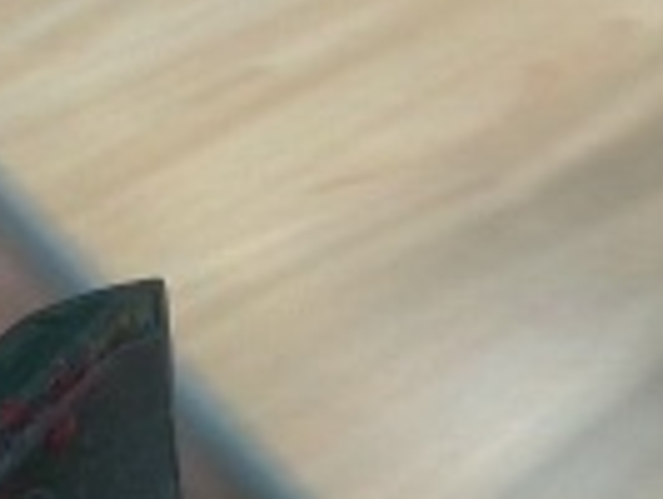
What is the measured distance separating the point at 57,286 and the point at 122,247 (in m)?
0.120

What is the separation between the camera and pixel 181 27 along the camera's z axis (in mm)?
392

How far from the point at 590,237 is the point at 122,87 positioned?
161mm

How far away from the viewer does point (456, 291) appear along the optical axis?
0.302 metres

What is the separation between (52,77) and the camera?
374mm

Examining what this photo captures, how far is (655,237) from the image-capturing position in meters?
0.312

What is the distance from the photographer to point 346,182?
0.334 m

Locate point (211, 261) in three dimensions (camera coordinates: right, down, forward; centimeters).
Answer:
(-3.2, 0.4, 31.4)

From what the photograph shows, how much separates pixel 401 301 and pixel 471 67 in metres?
0.108

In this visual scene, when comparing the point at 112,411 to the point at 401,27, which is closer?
the point at 112,411

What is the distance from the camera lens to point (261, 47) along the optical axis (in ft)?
1.253

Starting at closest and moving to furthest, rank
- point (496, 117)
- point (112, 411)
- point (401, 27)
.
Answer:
point (112, 411), point (496, 117), point (401, 27)

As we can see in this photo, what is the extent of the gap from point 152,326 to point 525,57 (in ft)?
0.978

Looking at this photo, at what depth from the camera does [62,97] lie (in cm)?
36.7

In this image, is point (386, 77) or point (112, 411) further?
point (386, 77)

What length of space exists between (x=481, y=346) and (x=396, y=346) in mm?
23

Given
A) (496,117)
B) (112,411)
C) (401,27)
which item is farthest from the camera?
(401,27)

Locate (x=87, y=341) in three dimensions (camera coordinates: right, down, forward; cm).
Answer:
(-1.9, 0.7, 8.8)

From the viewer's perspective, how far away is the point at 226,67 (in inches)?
14.77

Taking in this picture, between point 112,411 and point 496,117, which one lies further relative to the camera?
point 496,117

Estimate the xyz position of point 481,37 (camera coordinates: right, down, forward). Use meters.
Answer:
(0.054, -0.074, 0.382)

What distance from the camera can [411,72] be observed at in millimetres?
370
